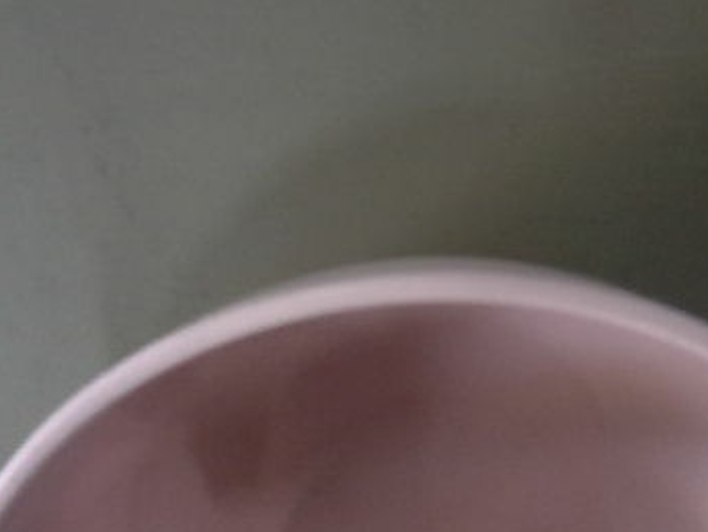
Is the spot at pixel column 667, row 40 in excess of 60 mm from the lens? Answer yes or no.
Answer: yes
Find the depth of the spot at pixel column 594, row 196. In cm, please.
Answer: 15.3 cm
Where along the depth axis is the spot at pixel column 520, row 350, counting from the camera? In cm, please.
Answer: 14.5 cm
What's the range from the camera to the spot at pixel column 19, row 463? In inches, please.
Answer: 4.3 in
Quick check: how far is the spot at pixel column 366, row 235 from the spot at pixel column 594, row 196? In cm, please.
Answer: 3.7 cm
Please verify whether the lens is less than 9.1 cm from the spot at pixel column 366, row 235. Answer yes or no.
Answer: no
